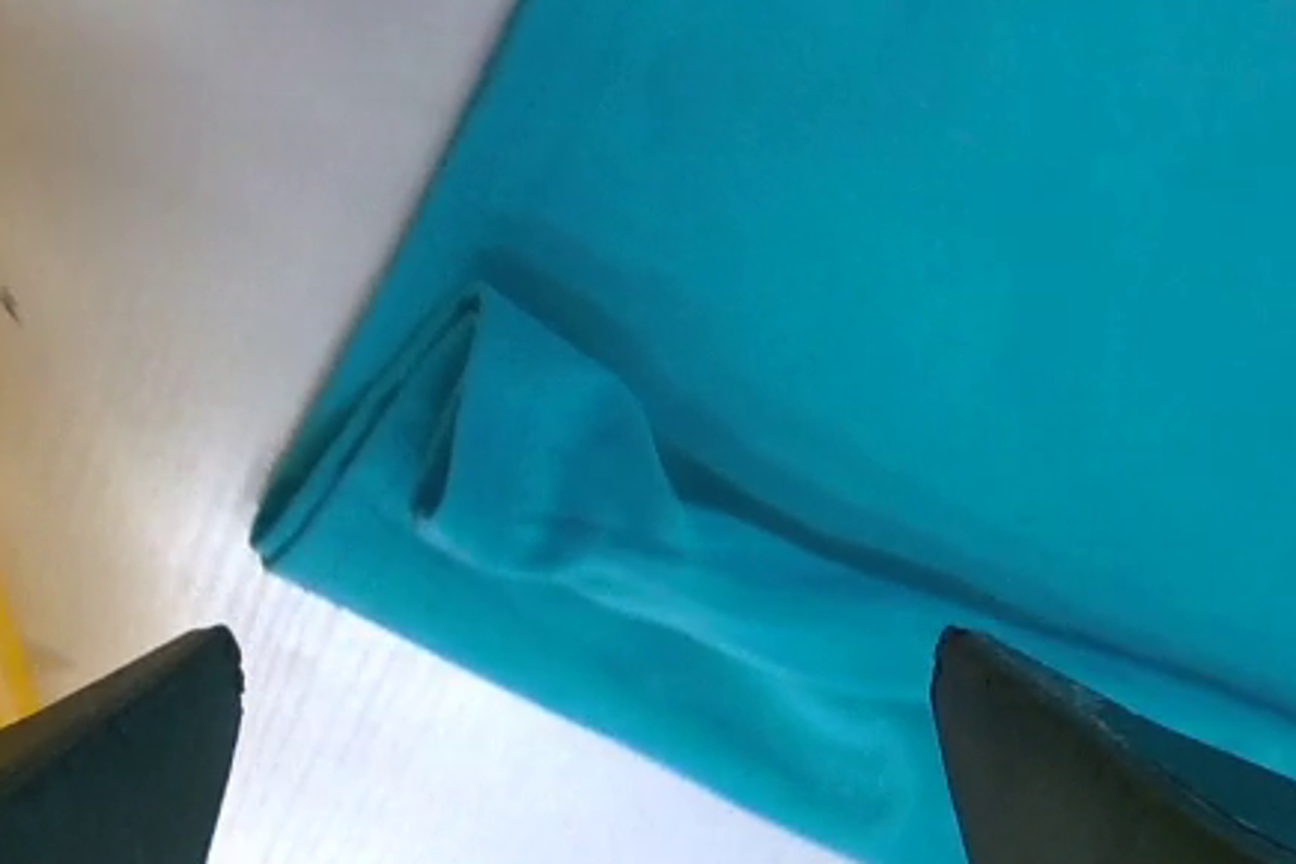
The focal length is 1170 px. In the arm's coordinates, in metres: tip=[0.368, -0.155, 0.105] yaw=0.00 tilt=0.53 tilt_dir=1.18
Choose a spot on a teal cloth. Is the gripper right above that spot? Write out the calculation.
Teal cloth: at (984, 204)
Spot straight below the gripper: (493, 435)
Offset right in the image ≈ 0.103 m
Offset up in the image ≈ 0.041 m
Image right, in the arm's axes = (cos(yaw), sin(yaw)) = (cos(0.00), sin(0.00)) = (1.000, 0.000)
Image up, in the arm's axes = (-sin(yaw), cos(yaw)) = (0.000, 1.000)
Move = offset right × image right + offset up × image up = 0.103 × (1.000, 0.000) + 0.041 × (0.000, 1.000) = (0.103, 0.041) m
Goal = tip + move = (0.368, -0.155) + (0.103, 0.041) = (0.471, -0.114) m
Length of the move = √(0.103² + 0.041²) = 0.111 m
Lined up (within 0.02 m)? 0.111 ≥ 0.02, so no
